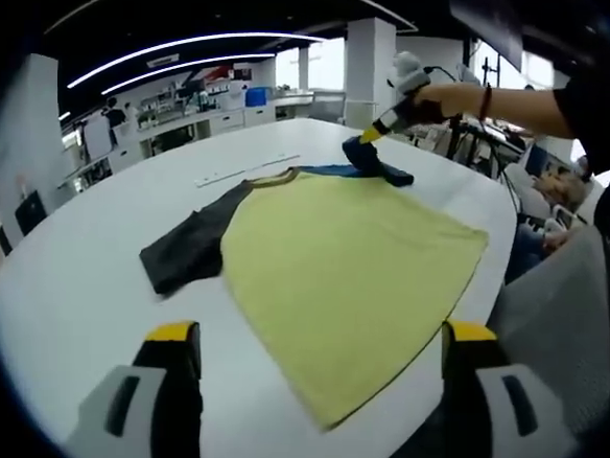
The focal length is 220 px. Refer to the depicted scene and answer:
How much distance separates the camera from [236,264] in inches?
10.81

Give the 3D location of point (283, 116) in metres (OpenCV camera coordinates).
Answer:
(-0.372, -1.840, 3.278)

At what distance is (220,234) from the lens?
0.32 meters

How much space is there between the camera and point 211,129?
2.08 metres

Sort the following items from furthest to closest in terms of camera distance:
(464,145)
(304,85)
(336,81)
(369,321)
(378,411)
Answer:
(304,85)
(336,81)
(464,145)
(369,321)
(378,411)

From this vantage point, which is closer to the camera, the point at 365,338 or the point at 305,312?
the point at 365,338

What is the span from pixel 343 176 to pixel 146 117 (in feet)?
17.54

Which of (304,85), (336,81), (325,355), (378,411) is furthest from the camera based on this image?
(304,85)

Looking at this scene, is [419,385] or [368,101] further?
[368,101]

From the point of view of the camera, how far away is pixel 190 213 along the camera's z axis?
0.39m

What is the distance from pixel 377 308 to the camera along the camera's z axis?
218 millimetres

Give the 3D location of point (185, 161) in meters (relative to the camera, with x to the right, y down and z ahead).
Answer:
(-0.430, -0.240, 0.680)

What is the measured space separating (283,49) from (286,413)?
815.3cm

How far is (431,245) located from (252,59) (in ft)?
26.69

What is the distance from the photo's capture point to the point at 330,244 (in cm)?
30.6

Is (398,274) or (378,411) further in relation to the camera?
(398,274)

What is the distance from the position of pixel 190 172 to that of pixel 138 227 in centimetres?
27.1

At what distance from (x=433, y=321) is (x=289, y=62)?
770.8 cm

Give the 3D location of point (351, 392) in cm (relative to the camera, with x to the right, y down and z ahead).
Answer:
(3.8, 14.1, 14.8)

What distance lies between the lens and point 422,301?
21.8 centimetres

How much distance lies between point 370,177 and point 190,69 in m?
7.47

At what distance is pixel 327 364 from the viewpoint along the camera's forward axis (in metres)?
0.17

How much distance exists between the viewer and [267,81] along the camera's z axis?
6.20 metres
